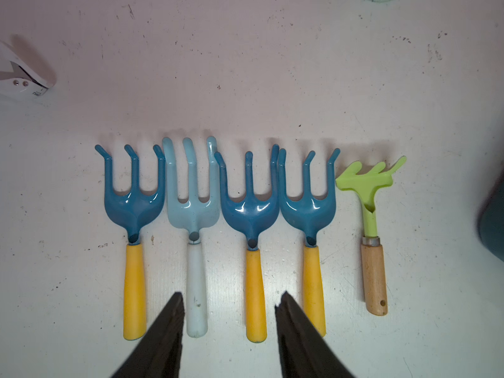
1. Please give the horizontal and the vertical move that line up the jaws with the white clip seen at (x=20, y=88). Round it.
Left 23 cm; up 7 cm.
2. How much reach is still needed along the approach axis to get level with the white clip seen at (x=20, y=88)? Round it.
18 cm.
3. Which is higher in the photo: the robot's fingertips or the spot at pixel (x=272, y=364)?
The robot's fingertips.
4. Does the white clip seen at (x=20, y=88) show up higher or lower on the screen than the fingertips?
Higher.
